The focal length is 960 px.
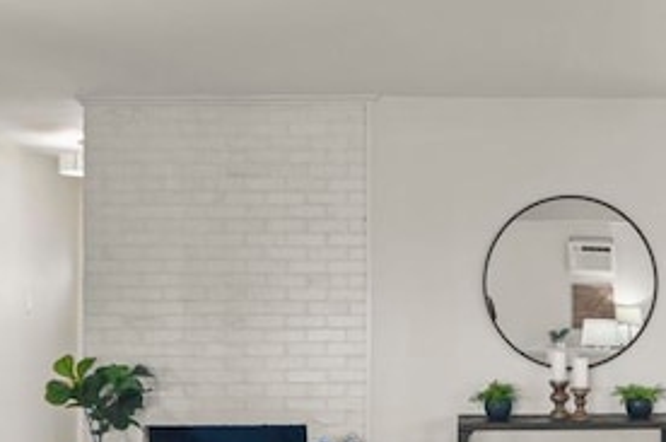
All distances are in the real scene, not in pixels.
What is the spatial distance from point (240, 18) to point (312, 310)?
1869mm

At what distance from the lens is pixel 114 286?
539 centimetres

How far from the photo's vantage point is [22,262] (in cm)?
729

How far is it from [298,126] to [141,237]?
1.03 meters

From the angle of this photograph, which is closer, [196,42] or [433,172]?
[196,42]

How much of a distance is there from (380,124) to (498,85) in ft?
2.34

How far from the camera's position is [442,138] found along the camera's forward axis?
5.21 metres

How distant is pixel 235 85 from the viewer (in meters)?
5.11

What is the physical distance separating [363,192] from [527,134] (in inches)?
37.2

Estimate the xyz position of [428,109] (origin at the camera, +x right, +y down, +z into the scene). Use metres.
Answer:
(0.52, -0.60, 5.23)

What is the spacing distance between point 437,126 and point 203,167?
4.20 feet

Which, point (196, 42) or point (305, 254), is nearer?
point (196, 42)

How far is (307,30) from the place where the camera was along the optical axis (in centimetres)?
400

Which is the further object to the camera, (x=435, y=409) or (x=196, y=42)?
(x=435, y=409)

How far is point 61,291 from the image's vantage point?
779 centimetres

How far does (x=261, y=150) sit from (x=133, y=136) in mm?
694

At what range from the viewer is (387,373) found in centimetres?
515

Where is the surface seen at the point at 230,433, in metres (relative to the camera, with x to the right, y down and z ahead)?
(-0.55, 1.16, 5.31)

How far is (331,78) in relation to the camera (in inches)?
192

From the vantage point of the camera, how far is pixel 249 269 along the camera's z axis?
5.28 meters

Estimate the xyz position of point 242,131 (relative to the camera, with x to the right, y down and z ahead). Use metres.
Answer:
(-0.47, -0.47, 5.35)
